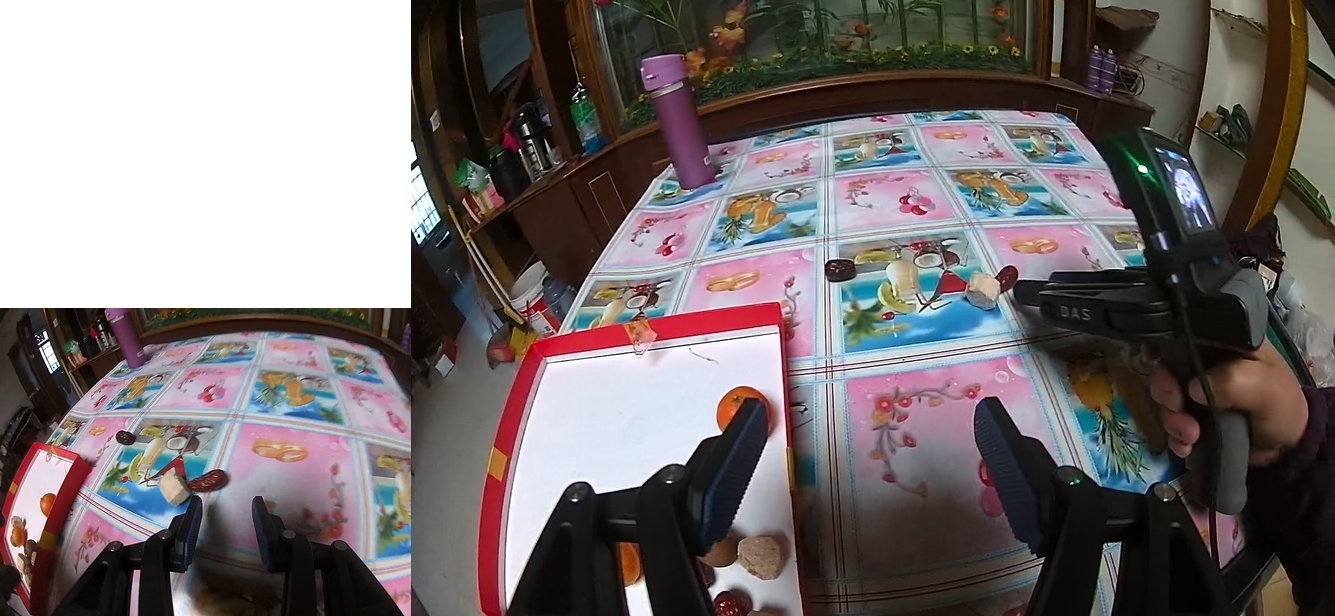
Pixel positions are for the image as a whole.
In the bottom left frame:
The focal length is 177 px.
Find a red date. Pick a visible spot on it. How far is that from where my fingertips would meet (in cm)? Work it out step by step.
Where the fingertips would meet: at (227, 503), depth: about 12.9 cm
Red date: at (210, 481), depth: about 14.1 cm
Forward = object depth - fingertip depth = 14.1 - 12.9 = 1.2 cm
Right of the fingertips: about -1.4 cm
Down from the fingertips: about -1.5 cm
Straight-line distance = sqrt(forward^2 + right^2 + down^2) = sqrt(1.2^2 + (-1.4)^2 + (-1.5)^2) = 2.4 cm
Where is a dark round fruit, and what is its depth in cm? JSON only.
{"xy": [125, 437], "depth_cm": 19.6}
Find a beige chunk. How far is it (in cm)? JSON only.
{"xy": [174, 488], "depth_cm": 13.0}
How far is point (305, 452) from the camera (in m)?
0.160
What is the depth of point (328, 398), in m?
0.208
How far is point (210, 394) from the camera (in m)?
0.242
